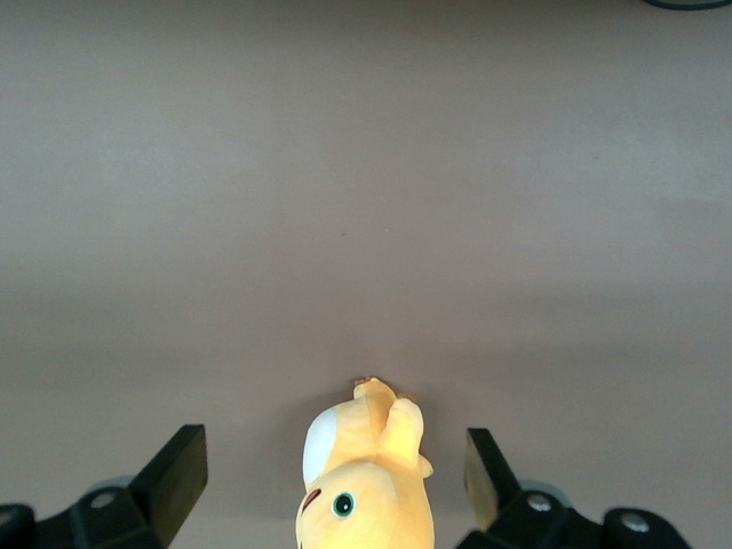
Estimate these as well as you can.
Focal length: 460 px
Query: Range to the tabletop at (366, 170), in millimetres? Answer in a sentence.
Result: The estimated depth of the tabletop at (366, 170) from the camera is 520 millimetres.
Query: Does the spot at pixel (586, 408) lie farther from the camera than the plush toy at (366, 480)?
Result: yes
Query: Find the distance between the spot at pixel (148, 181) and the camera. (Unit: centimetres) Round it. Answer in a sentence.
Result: In camera coordinates, the spot at pixel (148, 181) has a depth of 53 centimetres.
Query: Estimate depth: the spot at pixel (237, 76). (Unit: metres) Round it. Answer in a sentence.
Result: From where the picture was taken, the spot at pixel (237, 76) is about 0.51 metres away.
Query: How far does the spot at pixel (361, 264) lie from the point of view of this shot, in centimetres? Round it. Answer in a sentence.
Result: Along the camera's viewing axis, the spot at pixel (361, 264) is 53 centimetres out.
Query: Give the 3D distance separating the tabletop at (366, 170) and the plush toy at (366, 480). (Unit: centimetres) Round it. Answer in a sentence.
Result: The actual distance between the tabletop at (366, 170) and the plush toy at (366, 480) is close to 32 centimetres.
